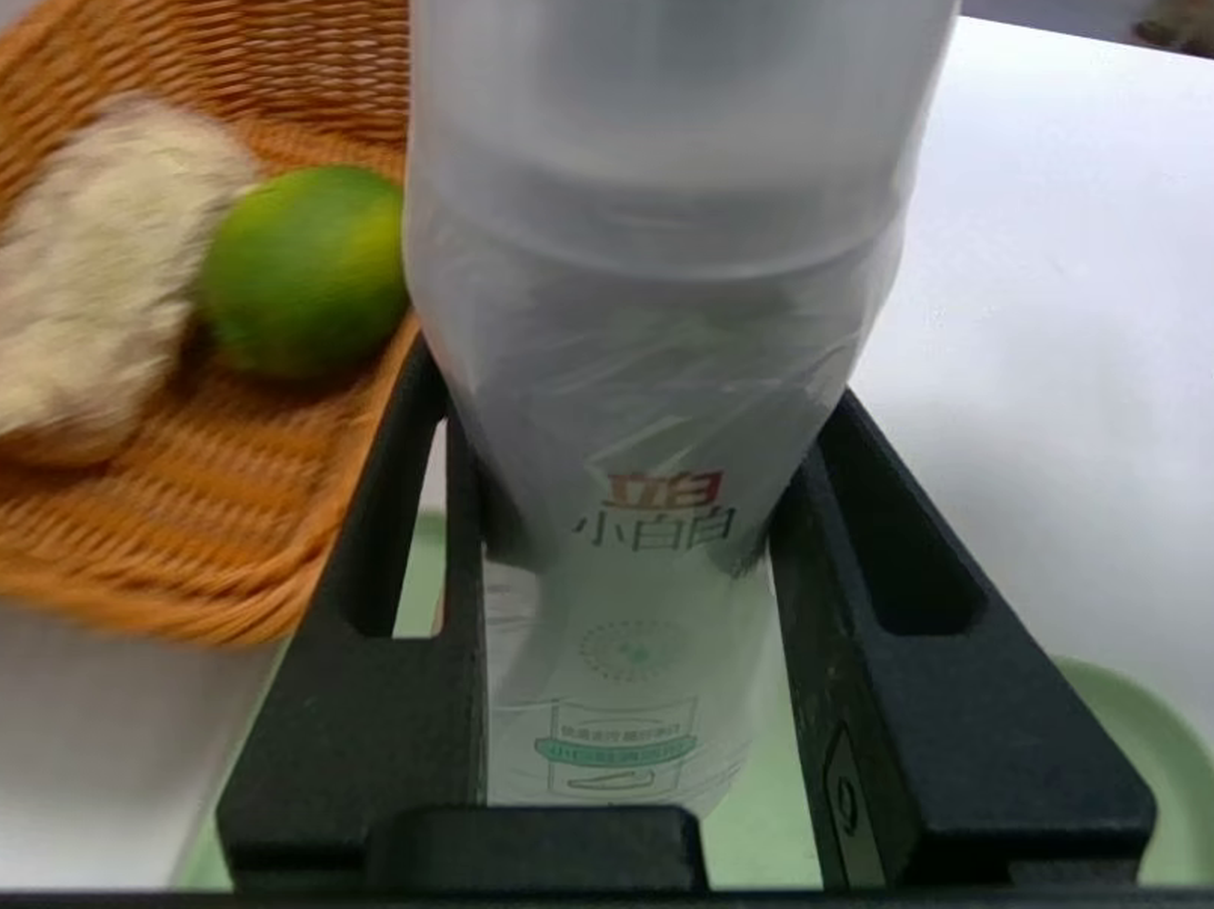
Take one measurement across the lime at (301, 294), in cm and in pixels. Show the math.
Actual span ≈ 6.8 cm
Edges: (294, 171), (306, 380)
Span in the image = √((306 − 294)² + (380 − 171)²) = 209 px
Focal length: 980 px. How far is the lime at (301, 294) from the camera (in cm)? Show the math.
Distance = focal length × actual span / span in the image = 980 × 6.8 / 209 = 31.9 cm
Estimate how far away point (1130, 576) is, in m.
0.319
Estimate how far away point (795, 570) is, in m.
0.120
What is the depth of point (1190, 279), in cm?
41.1
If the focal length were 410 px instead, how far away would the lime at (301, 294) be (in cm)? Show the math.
Distance = focal length × actual span / span in the image = 410 × 6.8 / 209 = 13.3 cm
